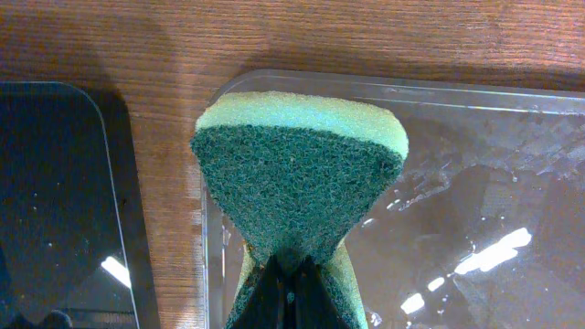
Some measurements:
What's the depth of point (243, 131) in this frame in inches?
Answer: Maybe 2.8 inches.
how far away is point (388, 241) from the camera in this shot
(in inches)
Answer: That's 9.7 inches.
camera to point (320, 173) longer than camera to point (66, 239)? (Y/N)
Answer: N
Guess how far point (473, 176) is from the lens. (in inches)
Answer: Close to 9.0 inches.
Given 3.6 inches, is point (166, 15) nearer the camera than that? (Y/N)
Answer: N
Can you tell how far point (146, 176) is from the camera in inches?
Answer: Close to 9.3 inches.
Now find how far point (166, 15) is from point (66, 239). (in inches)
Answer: Looks like 8.1 inches.
